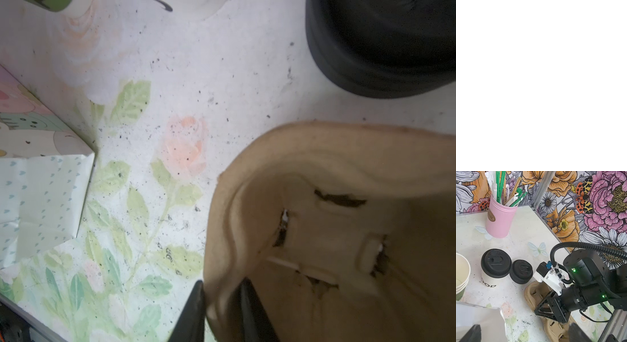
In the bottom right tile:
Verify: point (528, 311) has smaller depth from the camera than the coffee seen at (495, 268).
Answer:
No
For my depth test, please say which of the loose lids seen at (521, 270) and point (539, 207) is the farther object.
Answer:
Point (539, 207) is further.
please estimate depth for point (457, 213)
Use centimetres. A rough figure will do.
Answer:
About 54 centimetres.
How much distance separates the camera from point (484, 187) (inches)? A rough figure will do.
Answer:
Point (484, 187) sits about 22 inches away.
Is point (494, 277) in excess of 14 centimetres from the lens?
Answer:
Yes
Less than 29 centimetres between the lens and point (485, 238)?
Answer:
No
